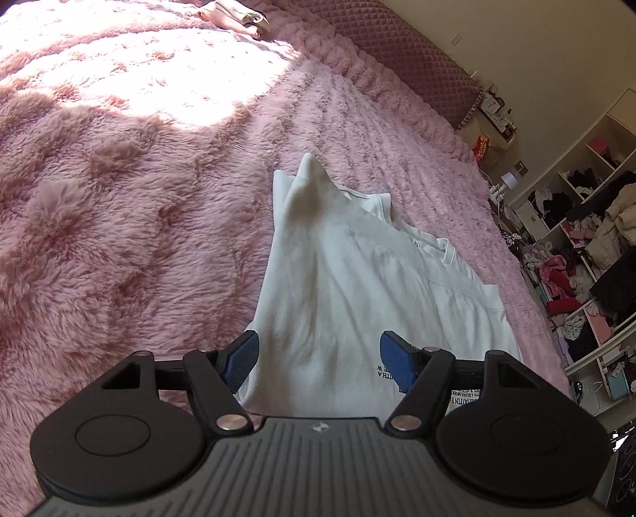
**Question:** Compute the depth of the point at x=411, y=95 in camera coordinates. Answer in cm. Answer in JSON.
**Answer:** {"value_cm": 147.4}

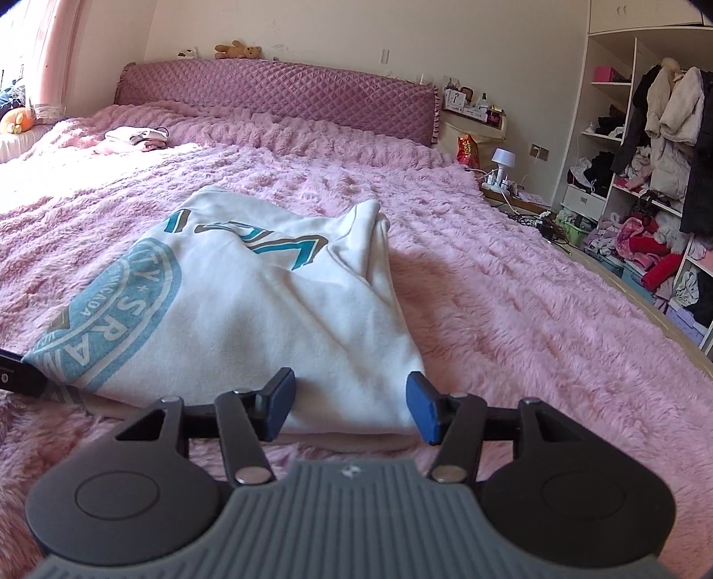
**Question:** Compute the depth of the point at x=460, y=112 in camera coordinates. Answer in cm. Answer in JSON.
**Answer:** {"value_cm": 169.2}

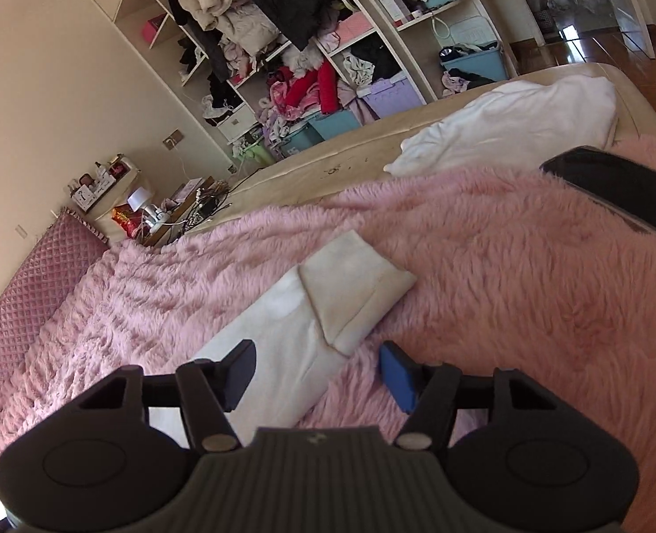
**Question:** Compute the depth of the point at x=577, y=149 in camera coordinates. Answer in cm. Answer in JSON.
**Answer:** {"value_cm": 19.3}

